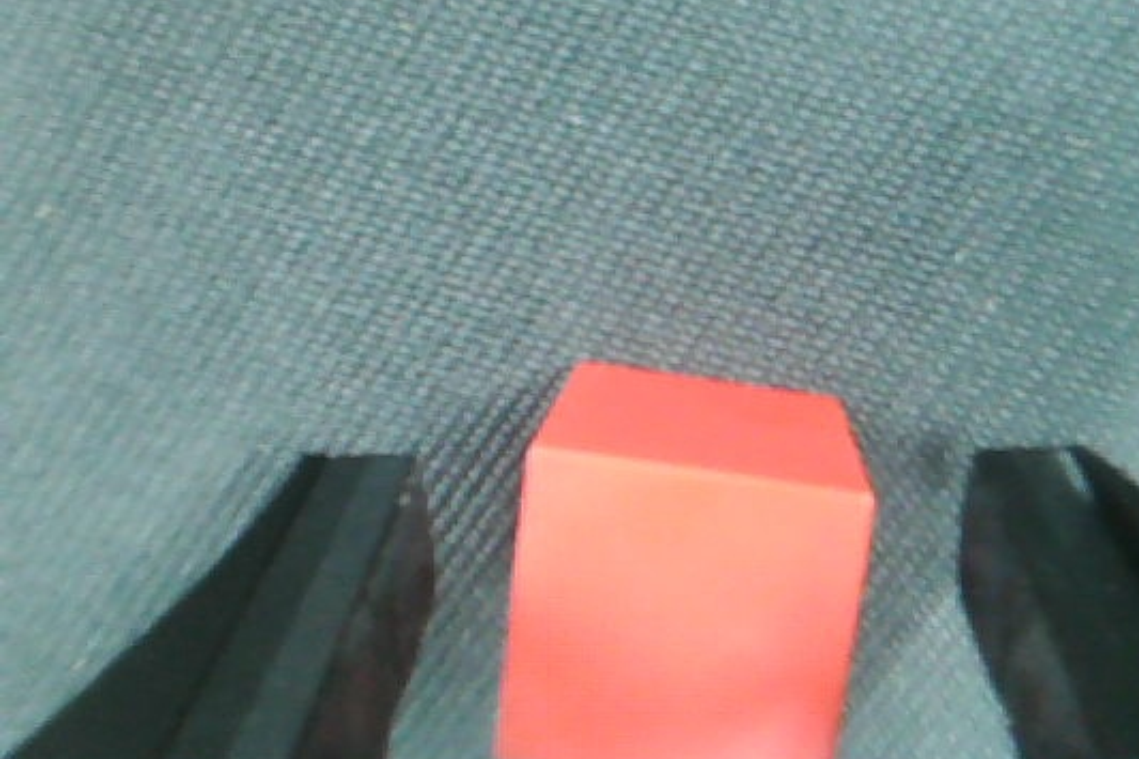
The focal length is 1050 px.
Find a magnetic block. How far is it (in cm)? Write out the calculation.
Location: (695, 520)
Edge pixels: (516, 559), (858, 607)
Size in pixels = √((858 - 516)² + (607 - 559)²) = 345 px
True size ≈ 3.3 cm
Depth = focal length · true size / size in pixels = 1050 · 3.3 / 345 = 10.0 cm
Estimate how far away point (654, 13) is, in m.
0.12
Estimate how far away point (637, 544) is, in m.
0.10
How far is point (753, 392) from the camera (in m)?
0.12
